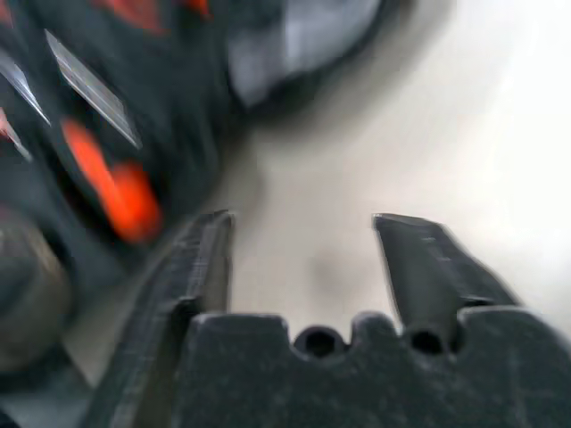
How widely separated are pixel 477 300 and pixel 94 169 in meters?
0.13

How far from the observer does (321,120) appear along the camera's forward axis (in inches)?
6.32

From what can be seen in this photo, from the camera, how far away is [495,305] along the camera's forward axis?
0.06m

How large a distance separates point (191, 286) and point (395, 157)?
4.35 inches

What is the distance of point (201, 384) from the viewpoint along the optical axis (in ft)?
0.17

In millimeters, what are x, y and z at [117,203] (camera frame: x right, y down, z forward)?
(-64, -4, 136)

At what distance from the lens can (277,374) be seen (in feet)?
0.17

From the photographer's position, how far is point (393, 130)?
0.496ft

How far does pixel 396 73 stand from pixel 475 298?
0.12 meters

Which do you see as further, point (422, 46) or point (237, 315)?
point (422, 46)

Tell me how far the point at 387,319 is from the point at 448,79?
130 mm

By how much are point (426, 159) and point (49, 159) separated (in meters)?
0.15

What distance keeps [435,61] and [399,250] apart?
0.347 ft

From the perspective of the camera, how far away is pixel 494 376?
0.171 feet

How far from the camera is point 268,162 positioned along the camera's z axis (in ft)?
0.52

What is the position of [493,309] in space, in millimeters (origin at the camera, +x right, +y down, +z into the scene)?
(36, 16, 60)

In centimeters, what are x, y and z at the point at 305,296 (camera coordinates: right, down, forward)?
(0.9, 3.2, 13.6)

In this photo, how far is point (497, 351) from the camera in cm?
5.5

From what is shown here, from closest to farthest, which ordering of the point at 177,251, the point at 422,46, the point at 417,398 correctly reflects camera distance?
the point at 417,398
the point at 177,251
the point at 422,46

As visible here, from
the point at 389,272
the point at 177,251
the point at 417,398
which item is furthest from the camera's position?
the point at 389,272

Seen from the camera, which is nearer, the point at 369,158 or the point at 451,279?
the point at 451,279

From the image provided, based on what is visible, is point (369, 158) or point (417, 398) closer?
point (417, 398)

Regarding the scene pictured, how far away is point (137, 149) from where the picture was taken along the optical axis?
13.8cm
